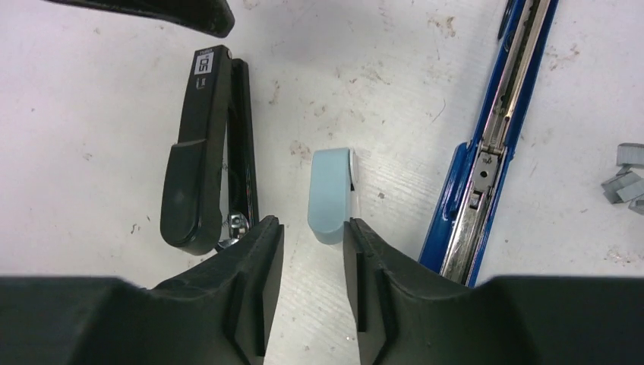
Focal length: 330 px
Order pixel 355,116 and pixel 257,330 by distance to the camera: which is closest?

Pixel 257,330.

What is the depth value of pixel 506,154?

18.6 cm.

Which object lies further away from the lens, pixel 295,287 or pixel 151,152?

Pixel 151,152.

